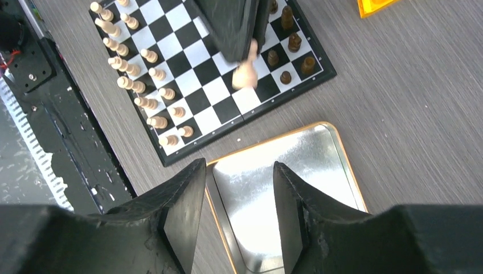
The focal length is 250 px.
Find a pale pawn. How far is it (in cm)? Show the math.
Location: (156, 73)
Endpoints: (148, 71), (165, 77)
Size in pixels = √((165 - 148)² + (77 - 71)²) = 18 px
Real size ≈ 2.6 cm
Distance = focal length × real size / size in pixels = 250 × 2.6 / 18 = 36.1 cm
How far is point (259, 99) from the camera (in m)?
0.35
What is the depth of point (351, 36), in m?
0.34
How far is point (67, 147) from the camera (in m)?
0.42
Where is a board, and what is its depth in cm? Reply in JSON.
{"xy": [222, 108], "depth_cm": 35.8}
